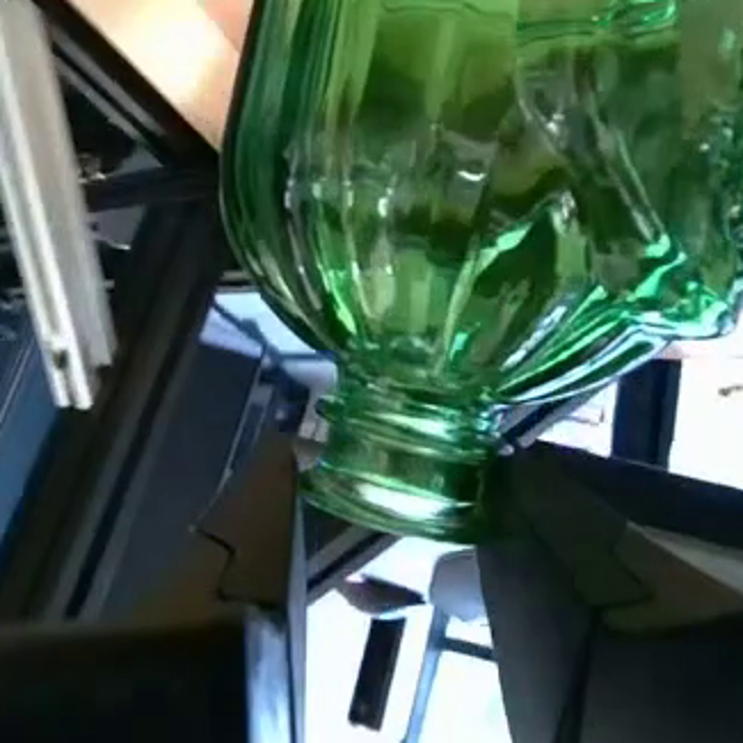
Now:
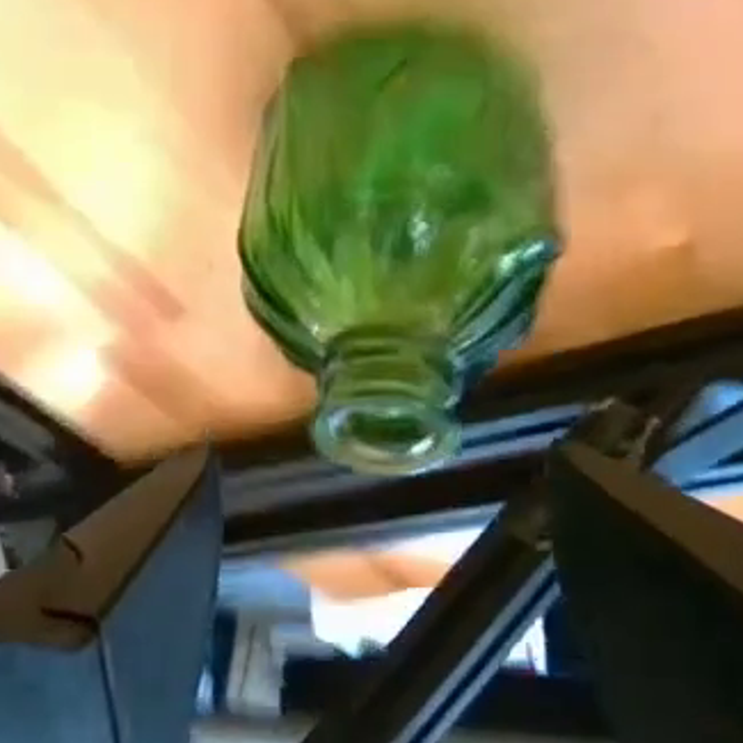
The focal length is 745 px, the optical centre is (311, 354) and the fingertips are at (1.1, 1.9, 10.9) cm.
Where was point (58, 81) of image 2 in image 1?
out of view
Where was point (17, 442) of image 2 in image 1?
[111, 115]
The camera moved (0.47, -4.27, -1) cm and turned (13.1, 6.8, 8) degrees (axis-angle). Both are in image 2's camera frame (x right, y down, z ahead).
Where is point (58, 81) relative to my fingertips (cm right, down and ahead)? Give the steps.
In image 1: out of view, so can't triangulate
Depth by eye ≈ 18.1 cm
Right of the camera = (x - centre x) × depth / focal length = (58 - 311) × 18.1 / 745 = -6.1 cm
Down from the camera = (y - centre y) × depth / focal length = (81 - 354) × 18.1 / 745 = -6.6 cm
Offset = (right, down, depth) - fingertips = (-6.1, -6.6, 18.1) - (1.1, 1.9, 10.9) = (-7.2, -8.5, 7.2) cm
If I closed now, would that point be between the fingertips? no
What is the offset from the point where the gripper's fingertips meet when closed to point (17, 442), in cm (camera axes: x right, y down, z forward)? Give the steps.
In image 1: (111, 115)
Lens distortion: small
Corrected for the turn = (111, 115) rotated by (-13.1, -6.8, -8) degrees = (3, 322)
Shift in y = 322 - 442 = -120 px
Pixels from centre = 322 - 354 = -32 px
Depth = (focal length × move down - pixels from centre × move ahead) / shift = (745 × (-4.27) - (-32) × (-1)) / (-120) = (-3181.15 - 32) / (-120) = -3213.15 / (-120) = 26.8 cm
Right of the camera = (x - centre x) × depth / focal length = (17 - 311) × 26.8 / 745 = -10.6 cm
Down from the camera = (y - centre y) × depth / focal length = (442 - 354) × 26.8 / 745 = 3.2 cm
Offset = (right, down, depth) - fingertips = (-10.6, 3.2, 26.8) - (1.1, 1.9, 10.9) = (-11.7, 1.3, 15.9) cm
If I closed now, would that point be between the fingertips? no
